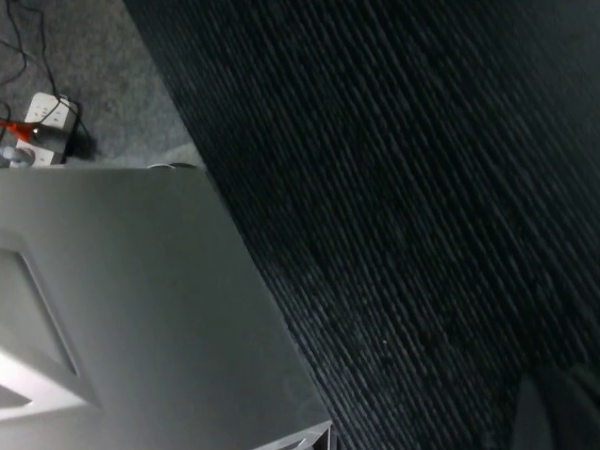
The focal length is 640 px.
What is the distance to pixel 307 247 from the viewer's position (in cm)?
35.0

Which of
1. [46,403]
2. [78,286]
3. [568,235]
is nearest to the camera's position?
[568,235]

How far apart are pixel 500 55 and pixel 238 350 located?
41.8 centimetres

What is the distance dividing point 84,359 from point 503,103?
352 mm

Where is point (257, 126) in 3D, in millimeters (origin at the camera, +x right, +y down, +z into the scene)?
(-24, -55, 363)

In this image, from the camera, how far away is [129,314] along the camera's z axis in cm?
56.8

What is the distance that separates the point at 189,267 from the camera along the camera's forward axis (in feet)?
2.269

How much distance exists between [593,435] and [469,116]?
0.896 ft

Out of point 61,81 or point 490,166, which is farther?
point 61,81

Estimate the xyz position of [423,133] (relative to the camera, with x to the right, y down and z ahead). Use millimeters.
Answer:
(66, -49, 346)

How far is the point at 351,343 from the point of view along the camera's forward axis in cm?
33.9

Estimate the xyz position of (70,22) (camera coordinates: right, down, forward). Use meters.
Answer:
(-0.390, -0.344, 1.122)

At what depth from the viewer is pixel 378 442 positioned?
1.088 feet

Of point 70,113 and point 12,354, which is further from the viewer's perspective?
point 70,113

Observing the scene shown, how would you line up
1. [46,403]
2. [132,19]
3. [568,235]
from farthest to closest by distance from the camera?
[46,403]
[132,19]
[568,235]

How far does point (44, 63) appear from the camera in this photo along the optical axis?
112.7 centimetres

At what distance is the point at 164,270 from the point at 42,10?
710mm

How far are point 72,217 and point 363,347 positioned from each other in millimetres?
364

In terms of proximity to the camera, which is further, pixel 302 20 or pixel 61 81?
pixel 61 81

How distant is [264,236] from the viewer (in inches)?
13.98

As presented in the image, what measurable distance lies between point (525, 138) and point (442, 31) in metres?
0.074

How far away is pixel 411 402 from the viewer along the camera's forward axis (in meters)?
0.330

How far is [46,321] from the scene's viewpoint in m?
0.488
